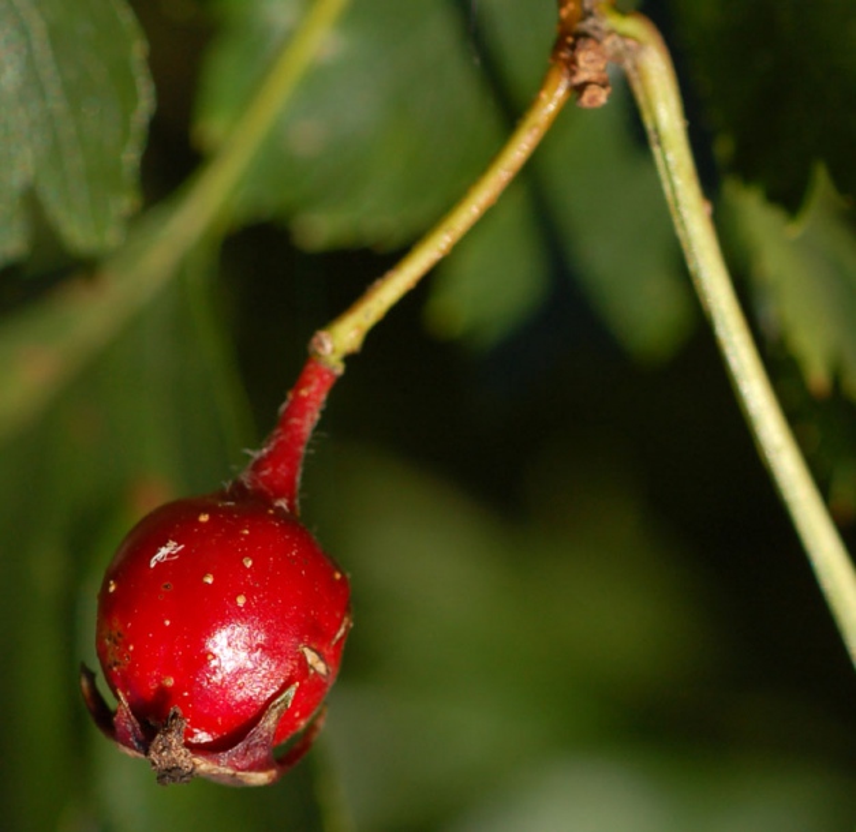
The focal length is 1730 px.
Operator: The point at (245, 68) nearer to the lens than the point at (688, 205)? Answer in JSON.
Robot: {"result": false}
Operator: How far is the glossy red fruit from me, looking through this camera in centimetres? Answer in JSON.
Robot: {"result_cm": 7}
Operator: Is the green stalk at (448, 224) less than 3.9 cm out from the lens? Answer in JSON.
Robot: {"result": false}
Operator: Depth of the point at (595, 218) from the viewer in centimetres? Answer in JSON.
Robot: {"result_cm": 10}
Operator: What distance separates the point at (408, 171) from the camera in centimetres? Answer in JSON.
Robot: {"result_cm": 10}
